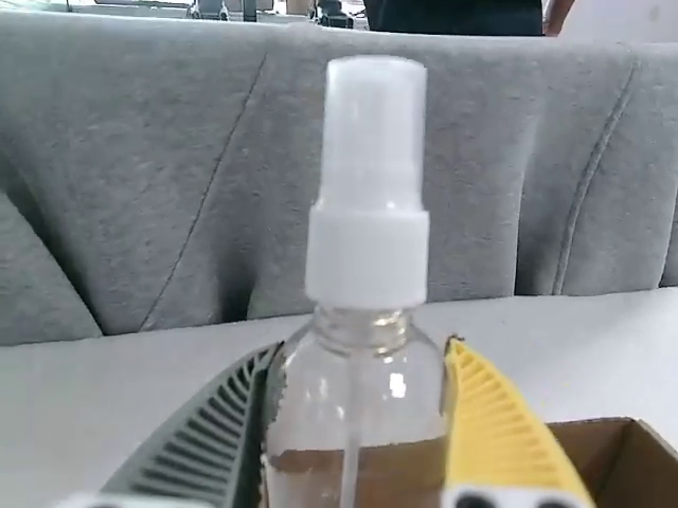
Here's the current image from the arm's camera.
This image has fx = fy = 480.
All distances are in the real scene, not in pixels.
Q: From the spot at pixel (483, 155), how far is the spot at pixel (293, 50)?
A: around 0.157 meters
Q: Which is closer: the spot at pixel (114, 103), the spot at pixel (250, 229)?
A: the spot at pixel (114, 103)
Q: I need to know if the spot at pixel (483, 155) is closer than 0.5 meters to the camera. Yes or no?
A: yes
